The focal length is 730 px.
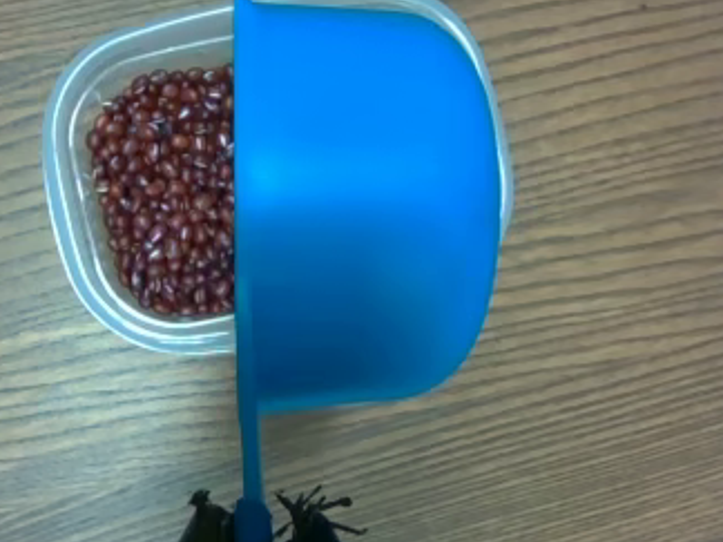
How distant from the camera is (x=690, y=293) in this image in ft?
1.177

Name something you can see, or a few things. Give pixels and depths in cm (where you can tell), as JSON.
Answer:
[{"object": "scoop", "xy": [369, 197]}, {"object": "beans", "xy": [152, 186], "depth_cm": 25.8}]

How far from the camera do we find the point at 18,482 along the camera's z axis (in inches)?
11.46

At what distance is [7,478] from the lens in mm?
290

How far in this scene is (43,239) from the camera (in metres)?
0.299

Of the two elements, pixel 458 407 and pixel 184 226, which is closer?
pixel 184 226

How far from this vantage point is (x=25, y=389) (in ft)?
0.964

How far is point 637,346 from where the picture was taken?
1.154ft

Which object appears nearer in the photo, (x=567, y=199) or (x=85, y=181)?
(x=85, y=181)

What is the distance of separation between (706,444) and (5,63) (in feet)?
1.191

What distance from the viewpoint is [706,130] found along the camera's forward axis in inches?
14.39

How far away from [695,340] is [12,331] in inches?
12.25

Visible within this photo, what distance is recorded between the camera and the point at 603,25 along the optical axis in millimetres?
358

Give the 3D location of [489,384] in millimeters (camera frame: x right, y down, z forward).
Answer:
(57, 52, 336)

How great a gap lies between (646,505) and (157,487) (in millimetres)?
224

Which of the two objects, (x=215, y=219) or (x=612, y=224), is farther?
(x=612, y=224)

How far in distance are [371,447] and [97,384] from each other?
0.123 metres

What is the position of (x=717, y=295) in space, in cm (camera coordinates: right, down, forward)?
(16.7, 1.2, 36.2)
